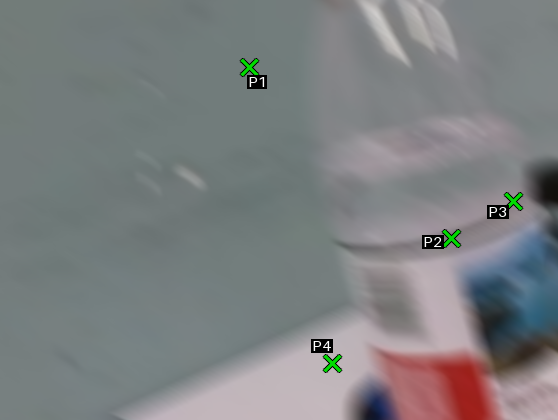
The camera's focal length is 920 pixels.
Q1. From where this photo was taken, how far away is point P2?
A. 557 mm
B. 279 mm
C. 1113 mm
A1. B

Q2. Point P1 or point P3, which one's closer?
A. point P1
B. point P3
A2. B

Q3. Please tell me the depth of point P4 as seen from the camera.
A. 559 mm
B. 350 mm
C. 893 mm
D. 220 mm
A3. A

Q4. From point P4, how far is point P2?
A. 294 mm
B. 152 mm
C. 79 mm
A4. A

